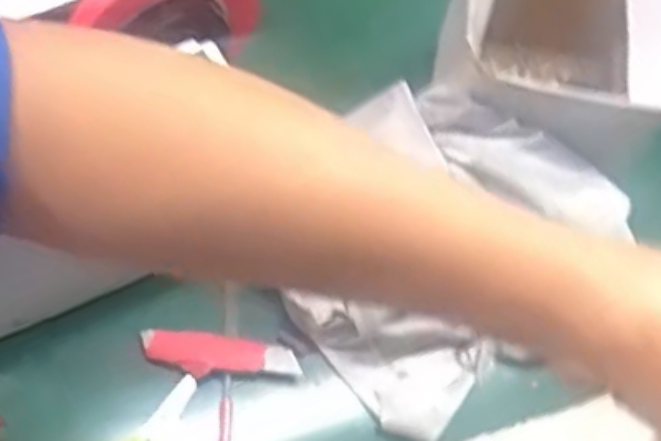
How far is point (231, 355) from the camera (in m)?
0.590
